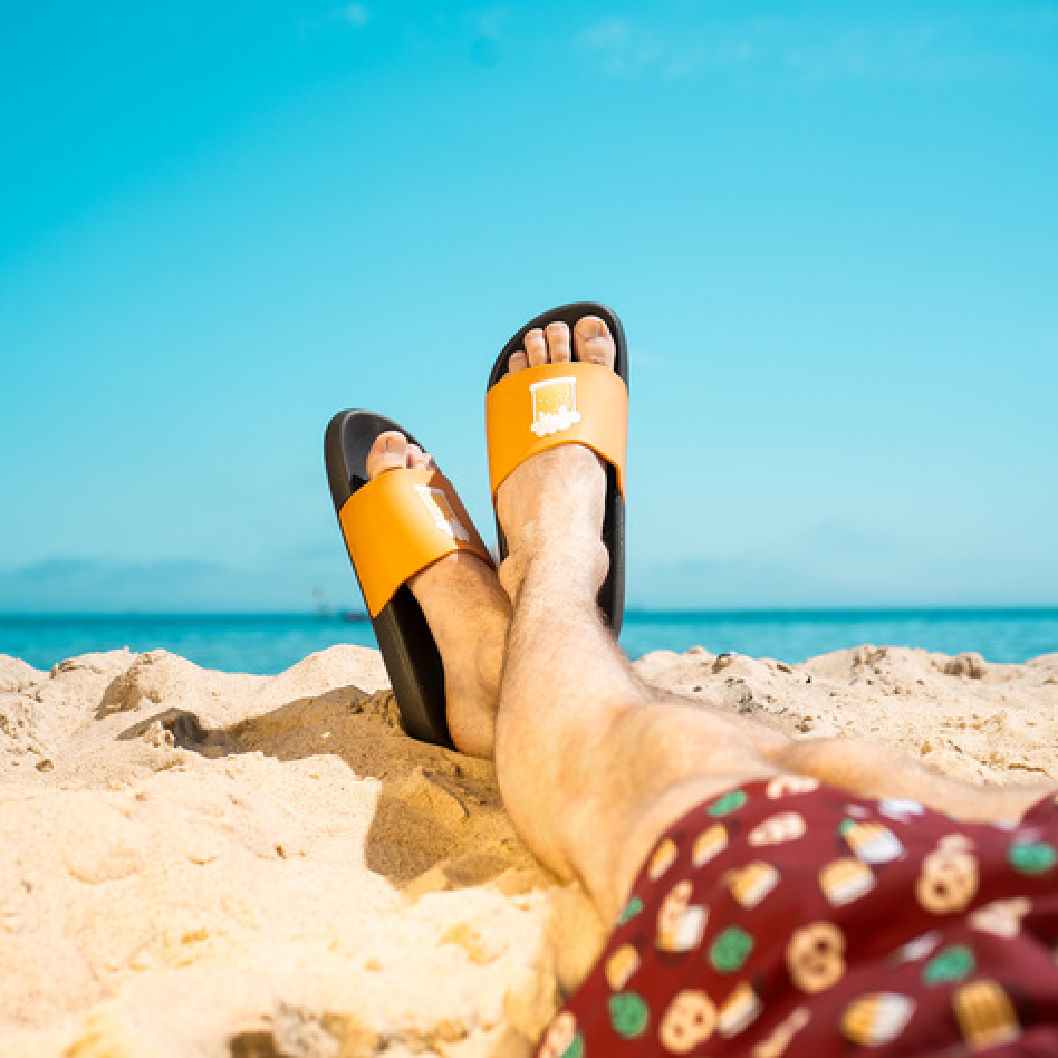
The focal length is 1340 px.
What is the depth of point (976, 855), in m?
0.54
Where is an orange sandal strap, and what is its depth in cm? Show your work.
Pixel: (405, 530)
Edge pixels: (353, 565), (456, 496)
Size in pixels = √((456 - 353)² + (565 - 496)²) = 124 px
Real size ≈ 10.0 cm
Distance from the camera = focal length × real size / size in pixels = 1340 × 10.0 / 124 = 108.1 cm
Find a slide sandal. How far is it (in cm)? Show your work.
Pixel: (396, 554)
Edge pixels: (369, 411), (436, 742)
Size in pixels = √((436 - 369)² + (742 - 411)²) = 338 px
Real size ≈ 27.0 cm
Distance from the camera = focal length × real size / size in pixels = 1340 × 27.0 / 338 = 107.0 cm
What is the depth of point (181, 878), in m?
0.71
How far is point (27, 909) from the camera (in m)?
0.68
